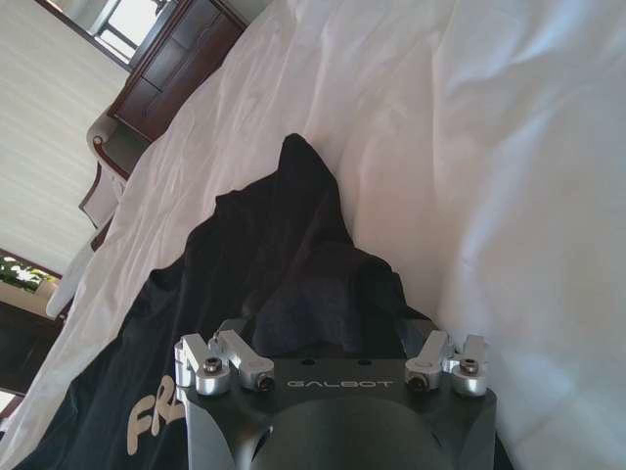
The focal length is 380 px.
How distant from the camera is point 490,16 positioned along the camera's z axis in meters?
0.273

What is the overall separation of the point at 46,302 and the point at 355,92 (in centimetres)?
561.6

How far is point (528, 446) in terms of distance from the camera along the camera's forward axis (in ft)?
0.488

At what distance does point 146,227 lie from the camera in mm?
807

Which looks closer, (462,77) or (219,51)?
(462,77)

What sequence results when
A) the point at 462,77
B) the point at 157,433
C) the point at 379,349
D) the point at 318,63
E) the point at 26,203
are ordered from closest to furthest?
the point at 379,349 < the point at 462,77 < the point at 157,433 < the point at 318,63 < the point at 26,203

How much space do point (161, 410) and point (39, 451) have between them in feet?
0.862

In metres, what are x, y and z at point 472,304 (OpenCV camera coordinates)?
(0.082, 0.033, 0.190)

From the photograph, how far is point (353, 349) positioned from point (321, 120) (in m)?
0.310

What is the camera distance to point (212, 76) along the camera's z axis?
1325 millimetres

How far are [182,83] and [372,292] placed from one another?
299.5cm

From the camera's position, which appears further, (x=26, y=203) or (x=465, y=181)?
(x=26, y=203)

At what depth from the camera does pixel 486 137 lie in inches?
8.88

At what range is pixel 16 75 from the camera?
3.023 meters

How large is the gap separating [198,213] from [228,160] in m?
0.097

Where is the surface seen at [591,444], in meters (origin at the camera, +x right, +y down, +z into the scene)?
(0.099, 0.072, 0.134)

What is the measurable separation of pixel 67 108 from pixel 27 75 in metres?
0.337

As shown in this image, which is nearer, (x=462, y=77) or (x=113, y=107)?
(x=462, y=77)

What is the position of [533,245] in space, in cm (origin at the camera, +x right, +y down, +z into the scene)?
(10.6, 0.3, 18.0)

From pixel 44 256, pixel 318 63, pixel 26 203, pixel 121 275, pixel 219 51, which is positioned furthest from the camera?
pixel 44 256

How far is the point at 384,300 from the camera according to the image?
0.724 ft

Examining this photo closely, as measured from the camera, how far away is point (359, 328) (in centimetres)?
21.8

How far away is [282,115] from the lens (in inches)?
21.02
